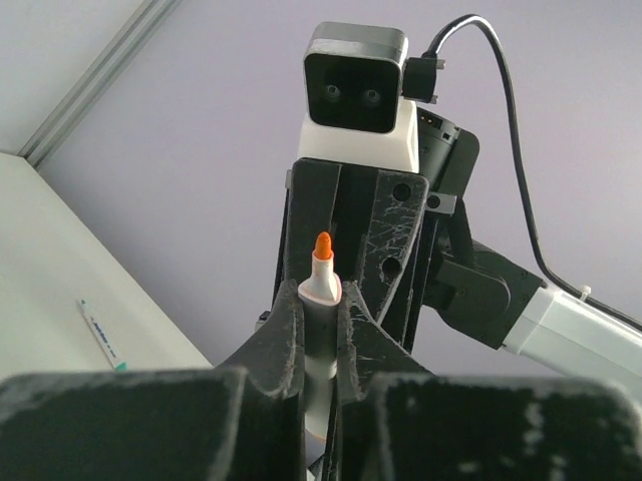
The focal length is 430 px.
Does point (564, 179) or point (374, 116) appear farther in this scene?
point (564, 179)

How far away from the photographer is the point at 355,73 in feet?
0.589

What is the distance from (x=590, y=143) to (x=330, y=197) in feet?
2.013

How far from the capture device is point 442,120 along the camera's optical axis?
253 mm

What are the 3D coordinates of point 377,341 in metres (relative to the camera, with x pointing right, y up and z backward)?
(0.012, -0.022, -0.094)

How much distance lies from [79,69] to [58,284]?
0.384 metres

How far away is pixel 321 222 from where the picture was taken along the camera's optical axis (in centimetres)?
18.1

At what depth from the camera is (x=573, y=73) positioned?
0.633 metres

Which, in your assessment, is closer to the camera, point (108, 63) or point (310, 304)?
point (310, 304)

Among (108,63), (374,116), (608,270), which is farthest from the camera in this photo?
(108,63)

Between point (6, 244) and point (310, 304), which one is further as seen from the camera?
point (6, 244)

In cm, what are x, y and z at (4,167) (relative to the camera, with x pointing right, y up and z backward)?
(-47.8, 11.0, -65.5)

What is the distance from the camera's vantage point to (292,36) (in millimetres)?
701

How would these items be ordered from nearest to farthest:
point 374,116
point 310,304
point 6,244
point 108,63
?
point 310,304
point 374,116
point 6,244
point 108,63

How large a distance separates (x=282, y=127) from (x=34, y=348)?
1.503 feet

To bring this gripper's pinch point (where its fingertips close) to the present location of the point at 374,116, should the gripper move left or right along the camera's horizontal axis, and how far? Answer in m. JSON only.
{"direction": "right", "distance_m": 0.023}

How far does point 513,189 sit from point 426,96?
51.7 centimetres

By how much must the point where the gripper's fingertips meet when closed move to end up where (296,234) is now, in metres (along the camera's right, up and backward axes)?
(-0.012, 0.021, -0.032)

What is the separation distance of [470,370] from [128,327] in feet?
1.664

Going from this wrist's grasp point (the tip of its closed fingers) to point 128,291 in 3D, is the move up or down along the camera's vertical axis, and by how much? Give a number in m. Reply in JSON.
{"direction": "down", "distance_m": 0.058}

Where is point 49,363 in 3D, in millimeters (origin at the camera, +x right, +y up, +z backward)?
(-278, -126, -443)

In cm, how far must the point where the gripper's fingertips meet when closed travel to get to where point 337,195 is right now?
5.2

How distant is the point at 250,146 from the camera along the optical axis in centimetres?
71.6

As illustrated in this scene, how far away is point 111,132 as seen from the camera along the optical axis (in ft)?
2.473

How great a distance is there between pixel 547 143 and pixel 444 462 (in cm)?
71.5

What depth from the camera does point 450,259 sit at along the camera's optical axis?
0.267 m

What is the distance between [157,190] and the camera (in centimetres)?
74.2
